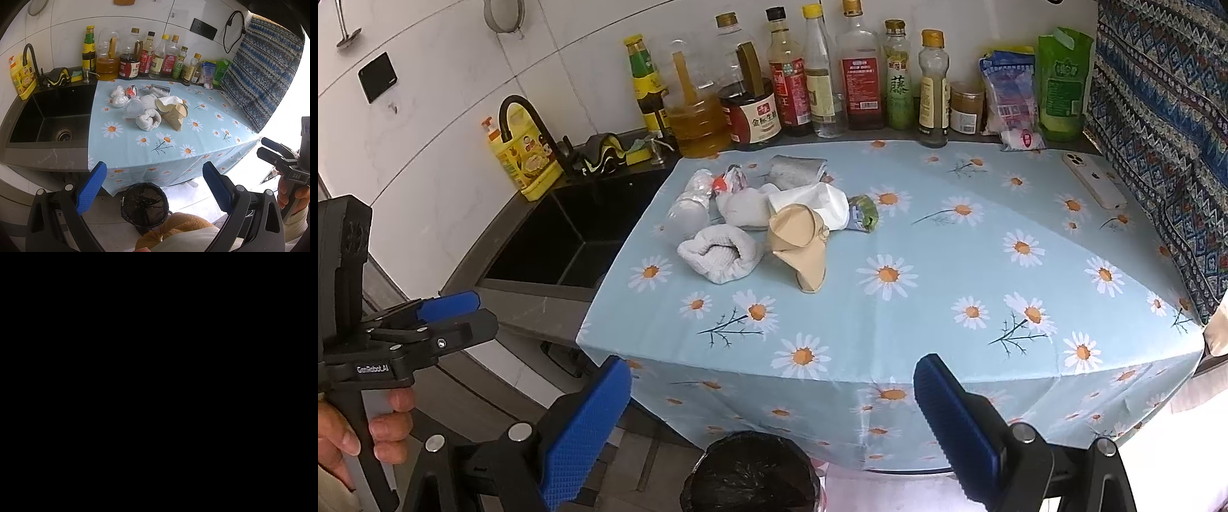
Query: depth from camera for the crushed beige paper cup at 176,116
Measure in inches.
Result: 14.0
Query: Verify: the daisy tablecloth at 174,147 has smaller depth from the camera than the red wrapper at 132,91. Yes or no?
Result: Yes
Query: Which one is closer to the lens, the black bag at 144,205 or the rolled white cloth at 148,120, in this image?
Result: rolled white cloth
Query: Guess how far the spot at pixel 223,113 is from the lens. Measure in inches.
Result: 22.1
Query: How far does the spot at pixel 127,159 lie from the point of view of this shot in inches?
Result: 12.0
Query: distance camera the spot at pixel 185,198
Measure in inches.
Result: 42.0
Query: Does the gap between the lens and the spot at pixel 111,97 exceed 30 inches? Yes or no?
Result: No
